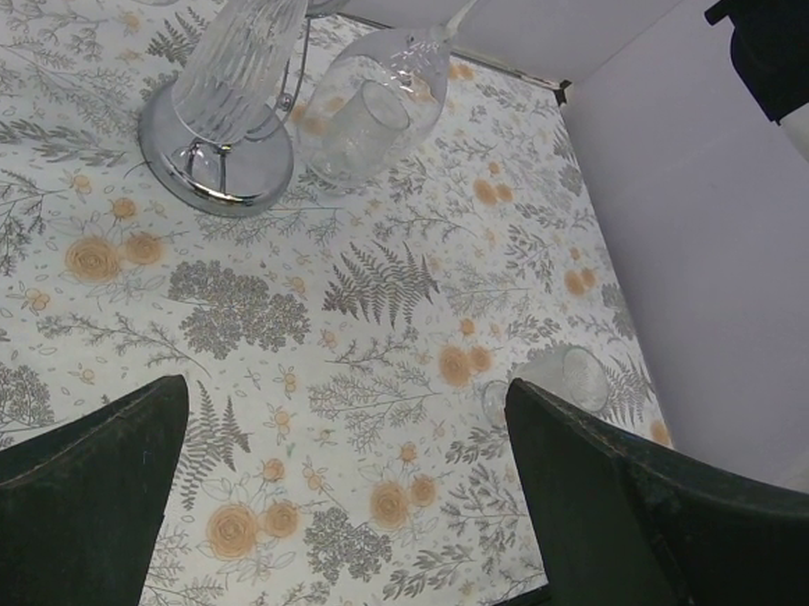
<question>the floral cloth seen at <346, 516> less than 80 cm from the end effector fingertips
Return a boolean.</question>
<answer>true</answer>
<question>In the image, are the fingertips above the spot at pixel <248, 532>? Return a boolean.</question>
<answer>true</answer>
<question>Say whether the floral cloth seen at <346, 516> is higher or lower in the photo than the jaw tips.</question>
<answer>lower</answer>
